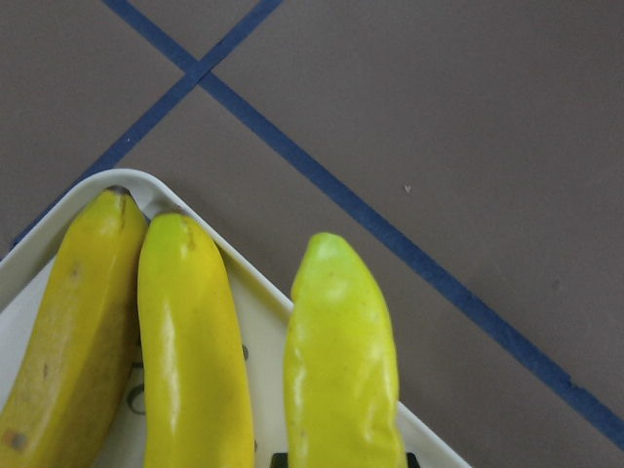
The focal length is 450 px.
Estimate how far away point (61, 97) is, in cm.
25.2
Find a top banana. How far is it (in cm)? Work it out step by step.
Pixel: (59, 409)
Edges: (36, 318), (133, 352)
Size in pixels = √((133 − 36)² + (352 − 318)²) = 103 px
Actual size ≈ 4.1 cm
Depth = focal length × actual size / size in pixels = 450 × 4.1 / 103 = 17.9 cm
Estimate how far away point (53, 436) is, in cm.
17.2
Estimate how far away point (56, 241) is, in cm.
22.5
